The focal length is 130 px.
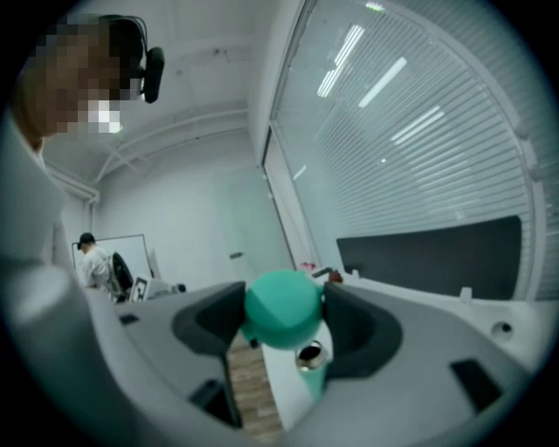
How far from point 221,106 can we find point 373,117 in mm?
2761

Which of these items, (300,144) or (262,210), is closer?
(300,144)

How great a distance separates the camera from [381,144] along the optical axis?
0.392 metres

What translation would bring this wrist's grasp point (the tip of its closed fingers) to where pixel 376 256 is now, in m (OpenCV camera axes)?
(0.453, 0.113, 0.417)

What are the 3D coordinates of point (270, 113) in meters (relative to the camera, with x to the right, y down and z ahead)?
(-0.112, -1.160, 1.185)

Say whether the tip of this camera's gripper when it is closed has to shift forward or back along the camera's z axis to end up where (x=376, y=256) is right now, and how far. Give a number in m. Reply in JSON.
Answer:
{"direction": "forward", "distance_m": 0.412}

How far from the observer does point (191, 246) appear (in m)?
2.028

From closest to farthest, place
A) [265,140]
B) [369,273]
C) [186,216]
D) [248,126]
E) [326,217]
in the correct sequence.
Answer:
[369,273]
[326,217]
[265,140]
[186,216]
[248,126]

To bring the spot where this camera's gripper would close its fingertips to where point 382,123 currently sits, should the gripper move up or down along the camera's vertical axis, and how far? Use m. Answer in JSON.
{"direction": "up", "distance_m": 0.421}

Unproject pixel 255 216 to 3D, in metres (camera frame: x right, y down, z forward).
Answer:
(-0.404, -0.063, 2.072)

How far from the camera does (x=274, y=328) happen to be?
0.070 m

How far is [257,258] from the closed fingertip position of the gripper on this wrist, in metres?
1.988

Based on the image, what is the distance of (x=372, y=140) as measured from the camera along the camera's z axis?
421 mm

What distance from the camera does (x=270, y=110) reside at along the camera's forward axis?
114.2 centimetres

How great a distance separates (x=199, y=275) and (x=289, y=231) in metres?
1.836

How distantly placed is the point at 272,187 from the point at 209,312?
2.591 meters

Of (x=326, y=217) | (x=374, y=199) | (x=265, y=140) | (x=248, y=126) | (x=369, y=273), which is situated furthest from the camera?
(x=248, y=126)

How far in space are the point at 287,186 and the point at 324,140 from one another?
179.9 centimetres

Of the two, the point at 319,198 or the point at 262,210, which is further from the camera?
the point at 262,210

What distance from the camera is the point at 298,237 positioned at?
2538mm

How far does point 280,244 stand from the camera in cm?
209.6

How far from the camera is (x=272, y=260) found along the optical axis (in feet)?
6.666

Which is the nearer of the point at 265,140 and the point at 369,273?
the point at 369,273

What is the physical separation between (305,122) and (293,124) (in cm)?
17.5

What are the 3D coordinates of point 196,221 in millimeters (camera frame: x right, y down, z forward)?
(-1518, 8, 2114)

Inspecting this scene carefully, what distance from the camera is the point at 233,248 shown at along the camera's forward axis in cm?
194.0

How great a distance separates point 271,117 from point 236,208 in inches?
54.35
